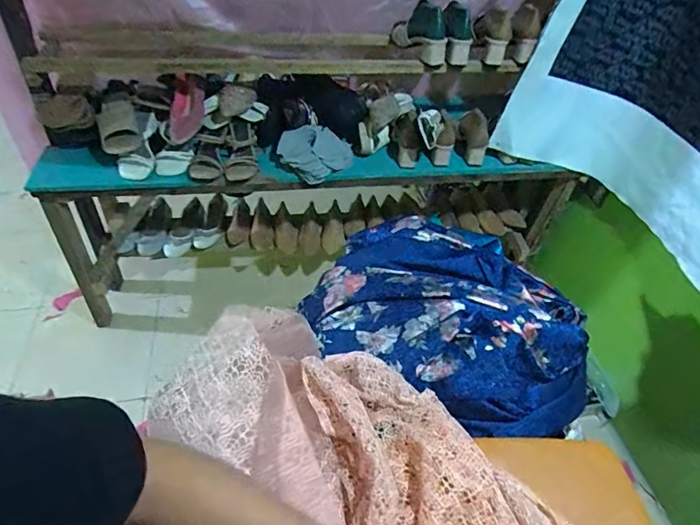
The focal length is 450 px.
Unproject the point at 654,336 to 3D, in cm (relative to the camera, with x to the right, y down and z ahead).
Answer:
(88.2, 21.4, 129.7)

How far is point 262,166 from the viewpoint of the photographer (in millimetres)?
1212

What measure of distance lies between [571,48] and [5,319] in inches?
75.99

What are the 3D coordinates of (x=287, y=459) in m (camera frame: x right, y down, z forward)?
(-0.055, 0.174, 0.395)

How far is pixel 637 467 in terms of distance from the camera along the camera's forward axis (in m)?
1.32

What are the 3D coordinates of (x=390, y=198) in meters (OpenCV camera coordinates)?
(0.163, -0.256, 1.789)

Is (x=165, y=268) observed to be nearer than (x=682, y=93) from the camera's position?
No

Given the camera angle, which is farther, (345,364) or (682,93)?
(682,93)

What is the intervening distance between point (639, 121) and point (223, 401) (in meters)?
1.26

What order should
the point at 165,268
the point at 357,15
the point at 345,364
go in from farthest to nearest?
1. the point at 165,268
2. the point at 357,15
3. the point at 345,364

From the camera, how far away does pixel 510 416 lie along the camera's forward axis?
0.70 metres

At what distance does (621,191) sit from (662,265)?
9.25 inches

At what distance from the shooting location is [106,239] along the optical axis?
1454 millimetres

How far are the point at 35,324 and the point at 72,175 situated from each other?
0.73m

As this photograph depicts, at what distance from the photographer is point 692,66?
104.9 cm

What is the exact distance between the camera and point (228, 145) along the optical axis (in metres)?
1.23

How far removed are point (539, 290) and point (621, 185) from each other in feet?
2.01

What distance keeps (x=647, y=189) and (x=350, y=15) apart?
0.97 m

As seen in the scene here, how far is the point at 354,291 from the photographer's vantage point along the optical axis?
2.891 ft

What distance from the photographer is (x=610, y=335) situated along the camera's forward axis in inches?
54.95

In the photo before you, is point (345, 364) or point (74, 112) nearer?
point (345, 364)

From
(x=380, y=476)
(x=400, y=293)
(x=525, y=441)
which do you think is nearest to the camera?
(x=380, y=476)

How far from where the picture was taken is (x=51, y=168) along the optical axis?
1.09 m
